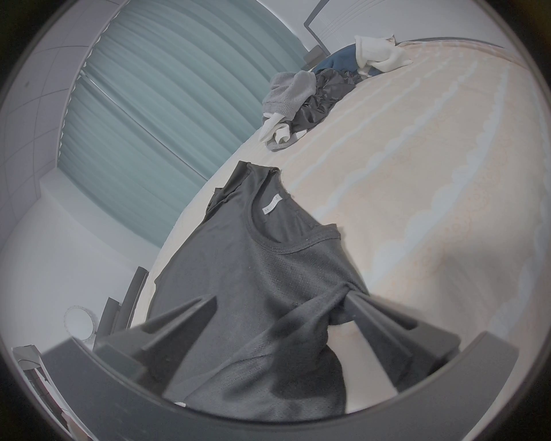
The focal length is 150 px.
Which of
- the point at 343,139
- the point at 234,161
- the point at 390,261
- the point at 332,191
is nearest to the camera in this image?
the point at 390,261

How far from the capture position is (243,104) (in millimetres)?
1175

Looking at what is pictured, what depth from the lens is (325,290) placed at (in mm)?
92

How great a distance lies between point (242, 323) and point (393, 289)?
0.120 meters

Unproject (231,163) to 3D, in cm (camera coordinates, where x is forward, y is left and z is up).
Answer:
(82.2, 25.6, 33.3)

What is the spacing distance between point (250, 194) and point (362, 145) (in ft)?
0.612

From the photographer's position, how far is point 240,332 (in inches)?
4.35

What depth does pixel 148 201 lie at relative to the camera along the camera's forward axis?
164.0 centimetres

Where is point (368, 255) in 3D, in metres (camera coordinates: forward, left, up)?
(0.088, -0.062, -0.023)

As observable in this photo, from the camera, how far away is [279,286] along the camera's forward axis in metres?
0.115

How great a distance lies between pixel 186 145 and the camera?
4.351 ft

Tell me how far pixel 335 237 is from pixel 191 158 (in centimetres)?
175.8

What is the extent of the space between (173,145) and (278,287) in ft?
5.972

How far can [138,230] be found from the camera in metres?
1.882

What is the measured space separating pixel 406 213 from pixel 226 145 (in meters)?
1.637

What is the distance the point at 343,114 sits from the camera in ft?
0.759

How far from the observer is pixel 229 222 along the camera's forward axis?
26.9cm

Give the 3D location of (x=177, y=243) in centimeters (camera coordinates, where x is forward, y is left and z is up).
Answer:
(59.1, 44.0, -10.4)

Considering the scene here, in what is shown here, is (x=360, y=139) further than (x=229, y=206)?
No

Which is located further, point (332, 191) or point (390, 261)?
point (332, 191)

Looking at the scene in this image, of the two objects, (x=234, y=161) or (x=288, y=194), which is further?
(x=234, y=161)

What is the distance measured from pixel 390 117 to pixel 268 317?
26.4 cm

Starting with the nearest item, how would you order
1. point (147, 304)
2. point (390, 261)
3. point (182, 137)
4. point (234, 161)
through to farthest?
point (390, 261) → point (147, 304) → point (234, 161) → point (182, 137)
